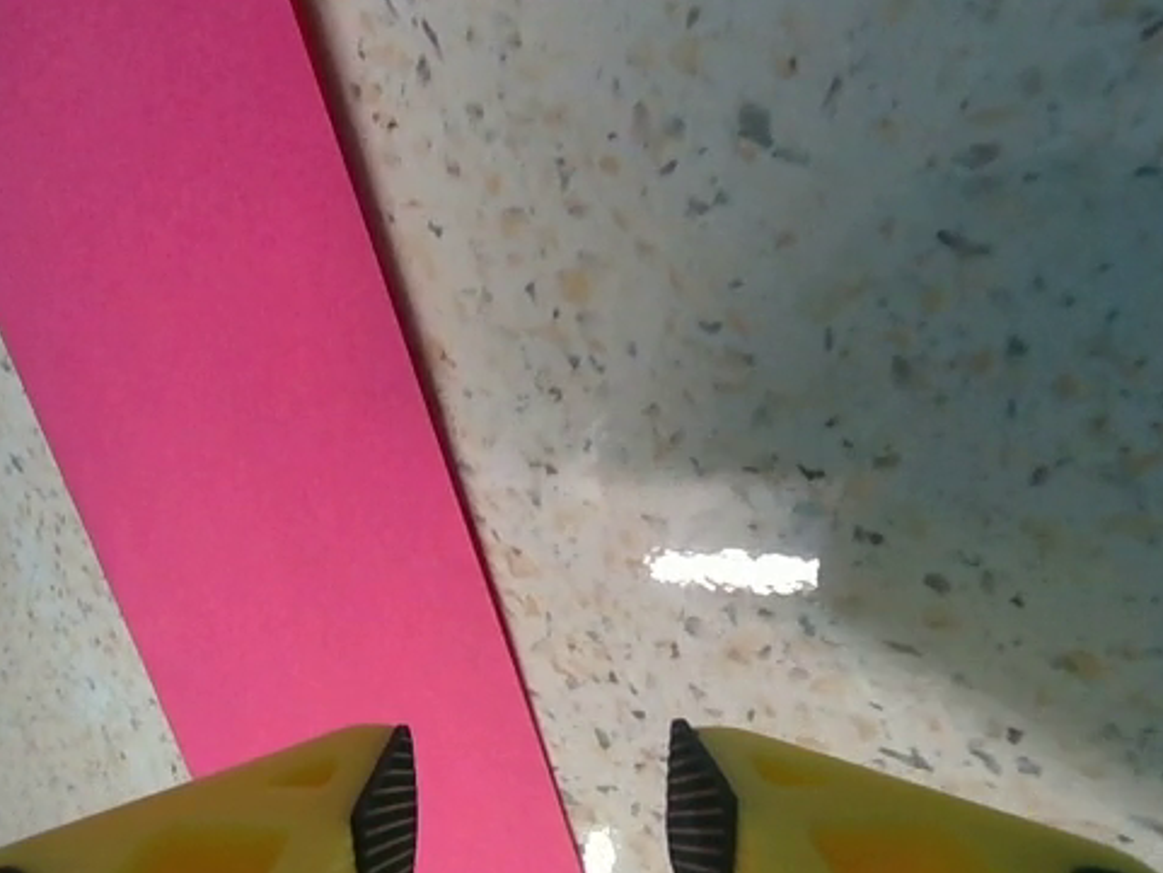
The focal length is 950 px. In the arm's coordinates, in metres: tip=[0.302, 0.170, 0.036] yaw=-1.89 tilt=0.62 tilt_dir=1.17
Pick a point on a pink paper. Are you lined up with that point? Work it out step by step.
Pink paper: at (107, 93)
Spot straight below the gripper: (678, 626)
Gap right in the image ~ -0.095 m
Gap up in the image ~ 0.058 m
Image right, in the arm's axes = (cos(yaw), sin(yaw)) = (cos(-1.89), sin(-1.89)) = (-0.314, -0.949)
Image up, in the arm's axes = (-sin(yaw), cos(yaw)) = (0.949, -0.314)
Move = gap right * image right + gap up * image up = -0.095 * (-0.314, -0.949) + 0.058 * (0.949, -0.314) = (0.085, 0.072) m
New position = tip + move = (0.302, 0.170) + (0.085, 0.072) = (0.387, 0.242) m
Length of the move = sqrt(0.085**2 + 0.072**2) = 0.111 m
Lined up (within 0.02 m)? 0.111 >= 0.02, so no
